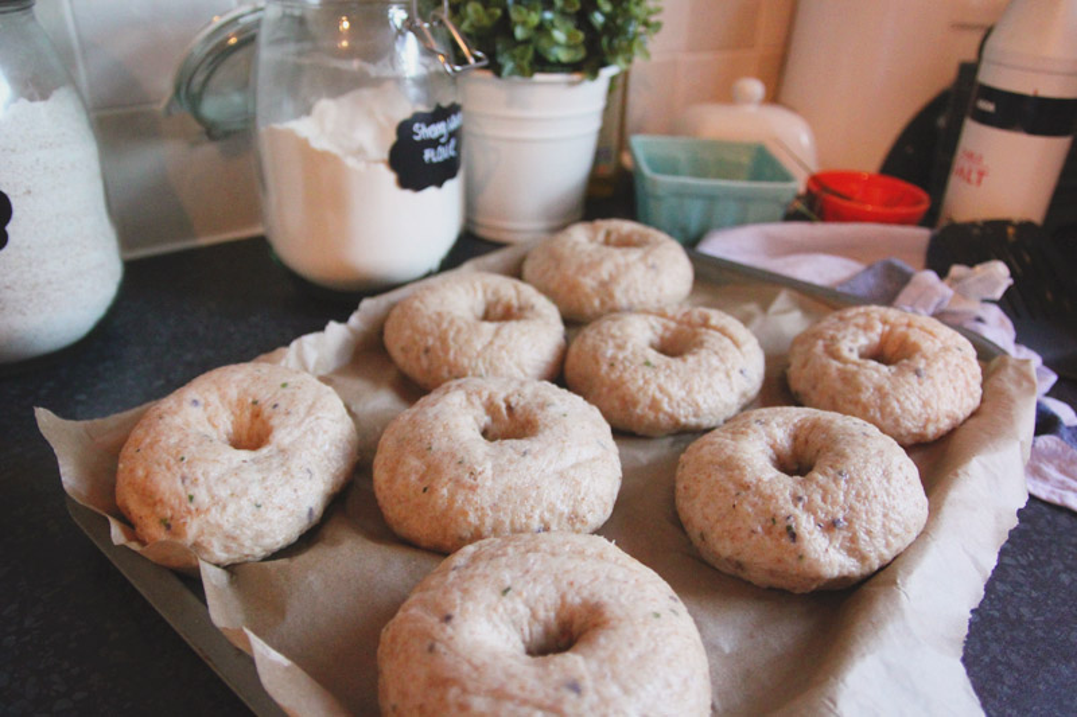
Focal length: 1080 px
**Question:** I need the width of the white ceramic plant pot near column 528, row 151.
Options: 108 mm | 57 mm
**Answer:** 108 mm

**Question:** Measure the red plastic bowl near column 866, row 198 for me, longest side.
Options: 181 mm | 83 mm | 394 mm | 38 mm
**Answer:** 83 mm

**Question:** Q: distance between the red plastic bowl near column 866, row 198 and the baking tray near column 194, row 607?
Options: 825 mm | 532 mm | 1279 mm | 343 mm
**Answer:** 532 mm

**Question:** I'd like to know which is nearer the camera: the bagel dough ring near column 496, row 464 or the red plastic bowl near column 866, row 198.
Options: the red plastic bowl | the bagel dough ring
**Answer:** the bagel dough ring

